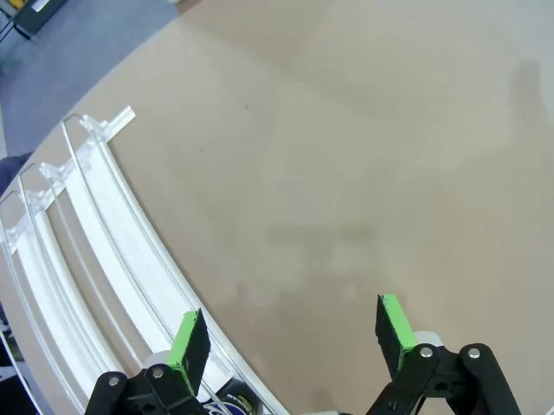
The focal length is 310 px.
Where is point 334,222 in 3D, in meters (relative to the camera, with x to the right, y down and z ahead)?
(0.041, -0.001, 0.244)

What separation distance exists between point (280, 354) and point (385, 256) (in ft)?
0.377

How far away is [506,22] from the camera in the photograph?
242mm

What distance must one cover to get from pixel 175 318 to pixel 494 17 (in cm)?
46.5

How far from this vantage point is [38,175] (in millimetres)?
295

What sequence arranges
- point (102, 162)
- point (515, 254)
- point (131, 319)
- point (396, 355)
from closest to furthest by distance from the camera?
point (396, 355) < point (515, 254) < point (131, 319) < point (102, 162)

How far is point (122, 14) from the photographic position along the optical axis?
1.253 m

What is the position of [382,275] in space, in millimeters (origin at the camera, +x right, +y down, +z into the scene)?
(78, 41, 235)

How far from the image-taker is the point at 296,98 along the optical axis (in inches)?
10.27

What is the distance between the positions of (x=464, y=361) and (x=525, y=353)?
0.714ft

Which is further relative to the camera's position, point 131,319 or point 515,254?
point 131,319

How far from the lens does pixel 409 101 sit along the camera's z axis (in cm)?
24.7

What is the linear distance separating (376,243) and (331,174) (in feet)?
0.217

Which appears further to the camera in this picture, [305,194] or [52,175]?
[52,175]

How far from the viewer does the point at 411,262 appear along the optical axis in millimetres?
233

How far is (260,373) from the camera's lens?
0.237 m

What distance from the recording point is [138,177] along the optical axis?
0.272m

